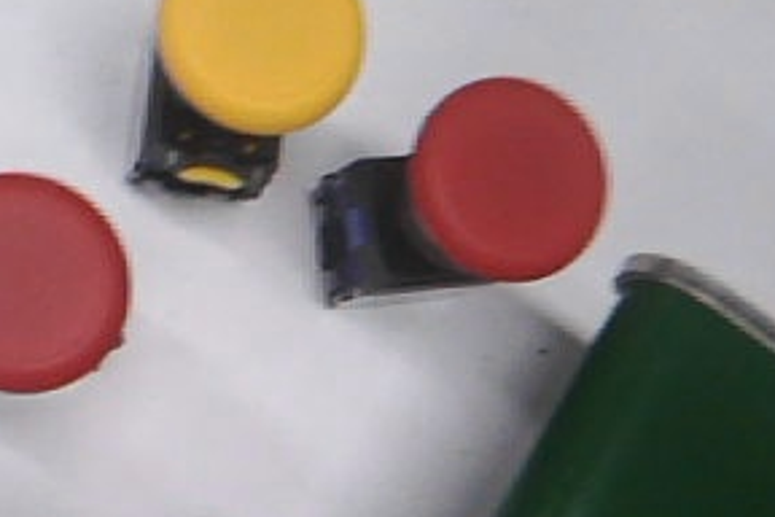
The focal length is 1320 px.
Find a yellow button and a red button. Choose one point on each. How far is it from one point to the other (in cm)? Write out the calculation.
Yellow button: pixel (256, 4), depth ≈ 23.8 cm
Red button: pixel (20, 273), depth ≈ 22.7 cm
Gap across the image ≈ 6.4 cm
Depth gap = 23.8 − 22.7 = 1.1 cm
Total distance = √(gap across the image² + depth gap²) = √(6.4² + 1.1²) = 6.5 cm
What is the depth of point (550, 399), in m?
0.319
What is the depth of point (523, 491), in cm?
25.3
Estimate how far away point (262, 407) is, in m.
0.308
